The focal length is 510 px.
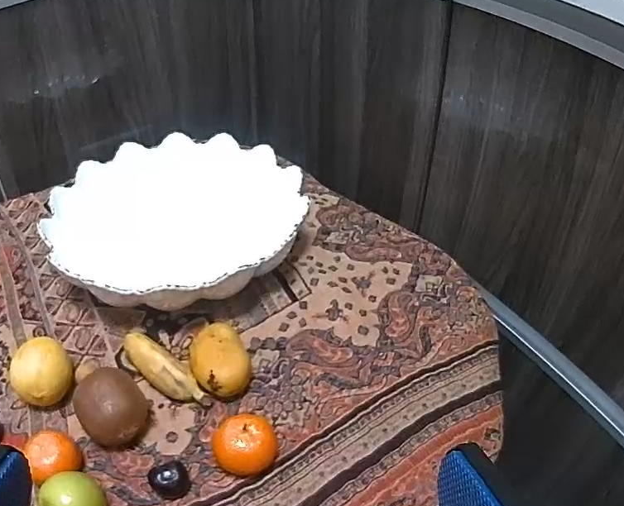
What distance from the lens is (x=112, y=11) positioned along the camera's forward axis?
622mm

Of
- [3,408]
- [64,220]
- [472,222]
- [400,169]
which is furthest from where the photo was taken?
[400,169]

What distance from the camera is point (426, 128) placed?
0.573m

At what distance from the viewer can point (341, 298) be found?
499mm

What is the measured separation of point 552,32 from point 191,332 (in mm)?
438

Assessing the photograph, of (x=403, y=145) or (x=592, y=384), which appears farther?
(x=403, y=145)

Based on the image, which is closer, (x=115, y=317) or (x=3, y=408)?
(x=3, y=408)

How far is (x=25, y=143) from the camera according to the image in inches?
25.29

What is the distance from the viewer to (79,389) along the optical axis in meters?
0.354

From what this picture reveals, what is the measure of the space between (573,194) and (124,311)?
456 millimetres

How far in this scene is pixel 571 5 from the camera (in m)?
0.365

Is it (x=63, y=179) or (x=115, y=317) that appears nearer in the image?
(x=115, y=317)

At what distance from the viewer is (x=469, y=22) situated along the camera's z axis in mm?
466

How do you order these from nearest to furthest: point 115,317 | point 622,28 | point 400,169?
point 622,28 → point 115,317 → point 400,169

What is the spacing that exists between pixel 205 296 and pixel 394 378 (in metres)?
0.182

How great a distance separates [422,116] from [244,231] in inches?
9.68

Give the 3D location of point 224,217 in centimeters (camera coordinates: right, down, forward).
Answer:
(-10.1, -4.3, 59.1)

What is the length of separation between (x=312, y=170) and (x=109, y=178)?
0.327m

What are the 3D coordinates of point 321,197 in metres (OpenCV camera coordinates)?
(0.013, -0.071, 0.647)

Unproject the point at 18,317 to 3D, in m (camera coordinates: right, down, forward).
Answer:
(-0.300, 0.062, 0.460)

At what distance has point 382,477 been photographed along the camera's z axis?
0.358 m

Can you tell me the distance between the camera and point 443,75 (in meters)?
0.522

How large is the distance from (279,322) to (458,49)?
33.7 cm
